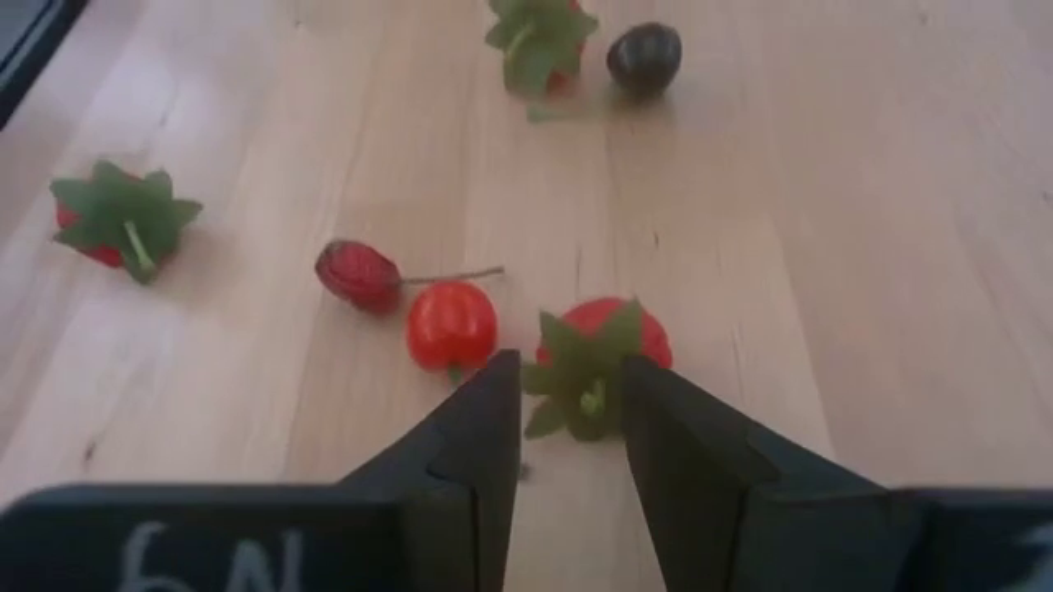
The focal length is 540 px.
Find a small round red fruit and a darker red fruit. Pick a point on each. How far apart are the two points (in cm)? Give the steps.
Small round red fruit: at (451, 326), depth ≈ 13.4 cm
Darker red fruit: at (356, 272), depth ≈ 14.8 cm
Difference in the image plane ≈ 3.2 cm
Depth difference = 14.8 - 13.4 = 1.4 cm
Distance = √(difference in the image plane² + depth difference²) = √(3.2² + 1.4²) = 3.5 cm
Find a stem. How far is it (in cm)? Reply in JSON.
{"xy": [148, 263], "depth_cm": 17.6}
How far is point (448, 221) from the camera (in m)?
0.176
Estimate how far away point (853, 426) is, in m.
0.126
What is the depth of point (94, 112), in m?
0.241
